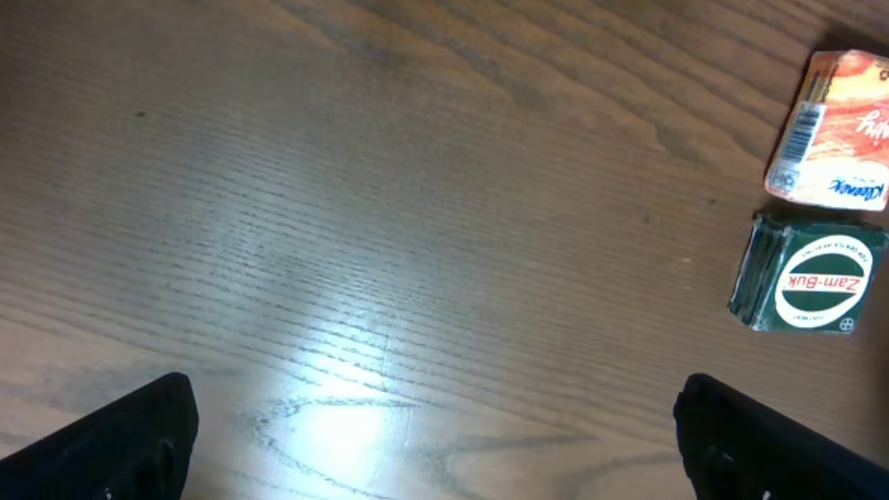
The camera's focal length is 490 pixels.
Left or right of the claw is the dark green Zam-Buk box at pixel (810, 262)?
Right
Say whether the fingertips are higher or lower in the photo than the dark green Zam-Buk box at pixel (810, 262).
Lower
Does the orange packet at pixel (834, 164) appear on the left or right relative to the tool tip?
Right
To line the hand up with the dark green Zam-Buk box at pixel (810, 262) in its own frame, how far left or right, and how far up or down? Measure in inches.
8.0 inches to the right; 2.2 inches down
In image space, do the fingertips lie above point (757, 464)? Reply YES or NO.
YES
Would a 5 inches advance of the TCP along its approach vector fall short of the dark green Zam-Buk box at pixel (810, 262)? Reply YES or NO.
YES
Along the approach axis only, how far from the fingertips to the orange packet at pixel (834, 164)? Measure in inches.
6.2 inches
